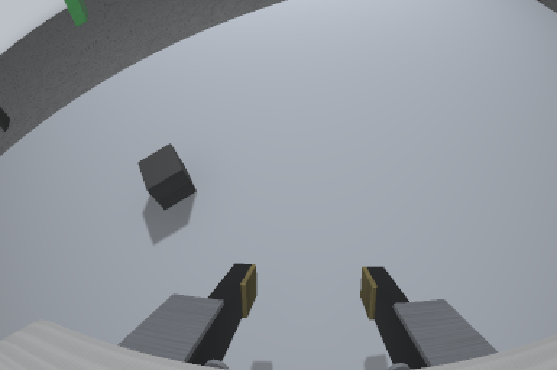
Approach-axis distance from fingertips to the cube, please. Report lengths in metres. Round it. Return JSON.
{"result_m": 0.05}
What is the distance between the camera and the spot at (508, 114) (metres)? Round it. Return JSON.
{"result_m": 0.24}
Fingertips to the spot at (255, 330): how far (metres)? Round it. Return JSON.
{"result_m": 0.05}
For the gripper to line up with the cube, what vertical move in the gripper frame is needed (metres)? Round it. Return JSON. Positive means up.
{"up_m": 0.05}
how far to strafe and how far to raise or lower to aim at the spot at (28, 275)
Report lengths in metres. Round it. Return JSON. Positive means right and up.
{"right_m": -0.24, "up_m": -0.04}
How far is the spot at (28, 275) in front of your fingers, counting only the gripper's forward direction (metres)? Round it. Return JSON.
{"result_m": 0.03}
